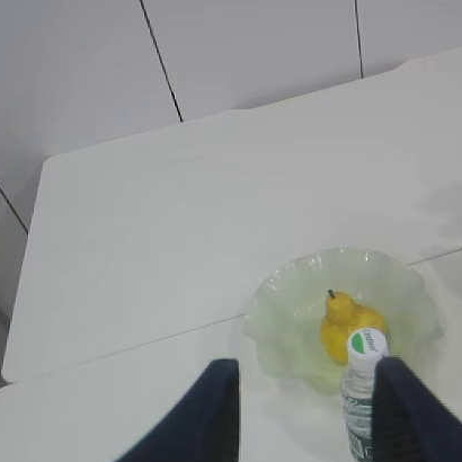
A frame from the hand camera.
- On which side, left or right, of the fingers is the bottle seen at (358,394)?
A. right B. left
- A. right
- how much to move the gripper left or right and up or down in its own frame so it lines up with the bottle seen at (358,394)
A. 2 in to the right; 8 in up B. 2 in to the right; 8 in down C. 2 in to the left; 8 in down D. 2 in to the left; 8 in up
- B. 2 in to the right; 8 in down
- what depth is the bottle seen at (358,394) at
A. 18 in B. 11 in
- A. 18 in
